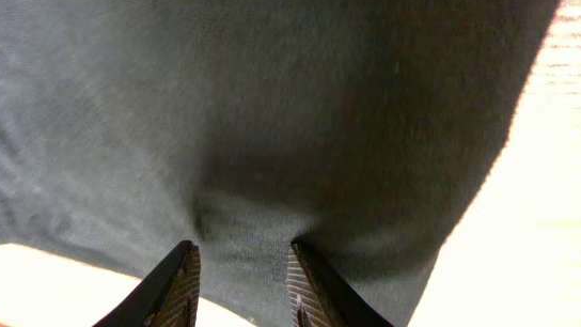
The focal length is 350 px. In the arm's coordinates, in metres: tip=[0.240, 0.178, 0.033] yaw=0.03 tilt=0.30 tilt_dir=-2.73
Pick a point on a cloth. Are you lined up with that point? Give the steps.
Cloth: at (235, 96)
Spot straight below the gripper: (270, 182)
Offset right in the image ≈ -0.012 m
Offset up in the image ≈ 0.030 m
Image right, in the arm's axes = (cos(yaw), sin(yaw)) = (cos(0.03), sin(0.03)) = (1.000, 0.030)
Image up, in the arm's axes = (-sin(yaw), cos(yaw)) = (-0.030, 1.000)
Move = offset right · image right + offset up · image up = -0.012 · (1.000, 0.030) + 0.030 · (-0.030, 1.000) = (-0.013, 0.030) m
Target = tip + move = (0.240, 0.178) + (-0.013, 0.030) = (0.227, 0.208) m
Length of the move = √((-0.013)² + 0.030²) = 0.033 m
Lined up (within 0.02 m)? 0.033 ≥ 0.02, so no
